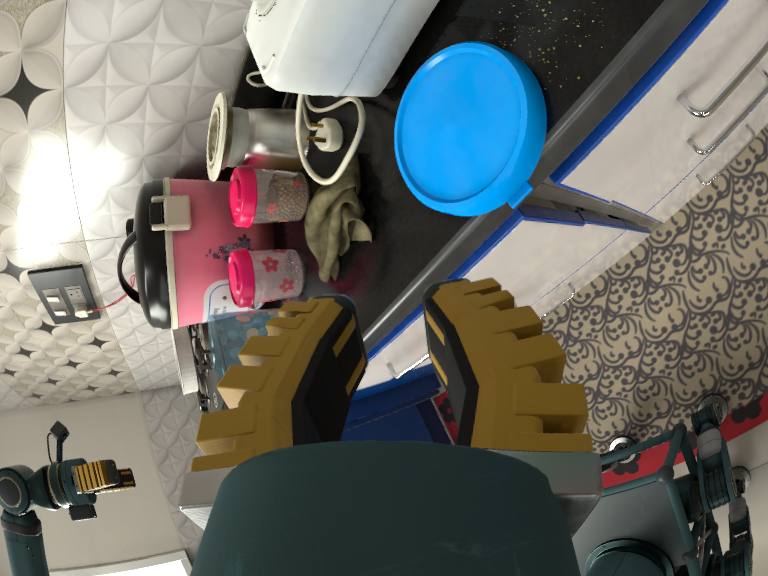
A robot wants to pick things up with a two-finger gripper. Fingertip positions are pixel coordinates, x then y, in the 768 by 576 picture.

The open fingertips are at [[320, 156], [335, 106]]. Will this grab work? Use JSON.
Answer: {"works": true}

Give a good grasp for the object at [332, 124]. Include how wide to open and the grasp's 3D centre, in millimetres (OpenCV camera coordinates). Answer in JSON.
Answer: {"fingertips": [[320, 153], [338, 112]], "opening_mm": 61, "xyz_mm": [-67, -190, 399]}

